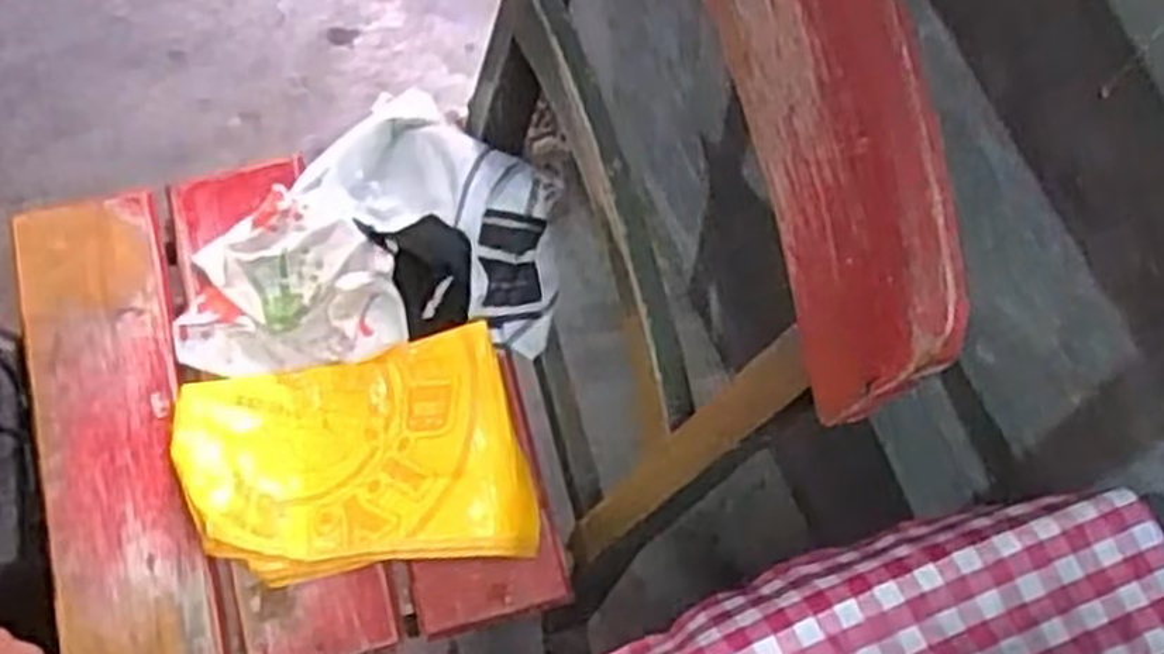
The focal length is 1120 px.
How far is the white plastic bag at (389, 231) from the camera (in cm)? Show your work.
Edges: (192, 263), (555, 263)
True size ≈ 29.3 cm
Size in the image = 555 - 192 = 363 px
Depth = focal length · true size / size in the image = 1120 · 29.3 / 363 = 90.4 cm
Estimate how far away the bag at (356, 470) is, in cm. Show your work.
Edges: (187, 506), (518, 436)
True size ≈ 25.3 cm
Size in the image = √((518 - 187)² + (506 - 436)²) = 338 px
Depth = focal length · true size / size in the image = 1120 · 25.3 / 338 = 83.8 cm
